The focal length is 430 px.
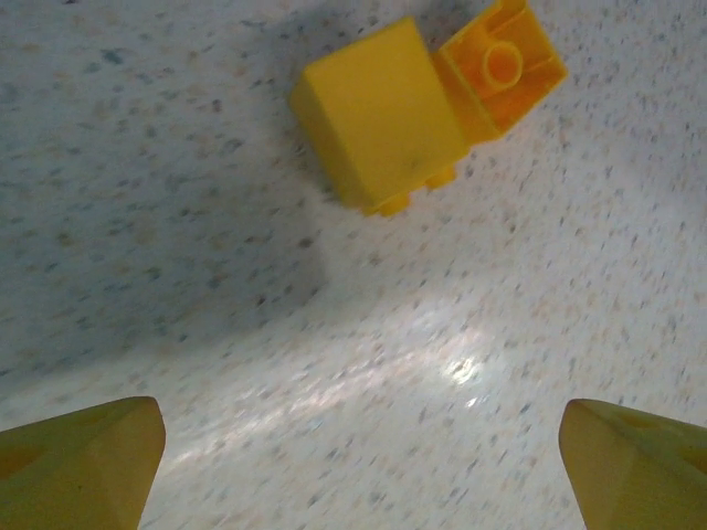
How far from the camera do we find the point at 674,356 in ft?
0.616

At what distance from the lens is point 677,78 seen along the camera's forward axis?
0.170m

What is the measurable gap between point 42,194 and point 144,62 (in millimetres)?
46

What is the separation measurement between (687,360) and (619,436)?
0.517 ft

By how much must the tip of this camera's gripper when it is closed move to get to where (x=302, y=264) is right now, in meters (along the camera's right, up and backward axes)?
(-0.018, 0.034, -0.045)

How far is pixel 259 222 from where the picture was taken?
13.3 cm

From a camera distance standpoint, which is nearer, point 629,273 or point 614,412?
point 614,412

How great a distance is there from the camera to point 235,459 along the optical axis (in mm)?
140

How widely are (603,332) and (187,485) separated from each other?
0.167m

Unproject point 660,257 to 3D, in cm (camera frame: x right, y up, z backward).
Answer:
(12.9, 0.3, -17.9)

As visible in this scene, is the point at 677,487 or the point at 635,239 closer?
the point at 677,487

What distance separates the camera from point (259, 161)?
0.130 meters

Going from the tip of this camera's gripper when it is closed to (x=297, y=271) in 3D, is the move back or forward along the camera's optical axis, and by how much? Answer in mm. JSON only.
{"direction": "forward", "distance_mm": 45}

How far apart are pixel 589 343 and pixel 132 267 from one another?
17.1 centimetres

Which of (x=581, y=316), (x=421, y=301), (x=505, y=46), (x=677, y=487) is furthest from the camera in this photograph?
(x=581, y=316)

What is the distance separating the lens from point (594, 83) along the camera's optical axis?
0.524 ft

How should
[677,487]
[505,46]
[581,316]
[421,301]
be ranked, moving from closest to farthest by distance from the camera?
1. [677,487]
2. [505,46]
3. [421,301]
4. [581,316]

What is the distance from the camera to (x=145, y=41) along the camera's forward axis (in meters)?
0.118

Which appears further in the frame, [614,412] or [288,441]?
[288,441]

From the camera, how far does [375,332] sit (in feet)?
0.485

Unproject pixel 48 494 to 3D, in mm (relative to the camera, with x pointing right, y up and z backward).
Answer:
(-44, -33, -61)

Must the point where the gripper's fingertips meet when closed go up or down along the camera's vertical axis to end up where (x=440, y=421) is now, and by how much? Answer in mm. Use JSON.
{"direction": "down", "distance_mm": 24}

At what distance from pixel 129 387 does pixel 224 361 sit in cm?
2.8

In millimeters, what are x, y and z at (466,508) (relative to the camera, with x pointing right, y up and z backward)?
(45, -96, -168)

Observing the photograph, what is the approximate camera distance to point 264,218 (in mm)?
133

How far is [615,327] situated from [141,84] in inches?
7.61

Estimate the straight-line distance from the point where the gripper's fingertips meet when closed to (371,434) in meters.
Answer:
0.065
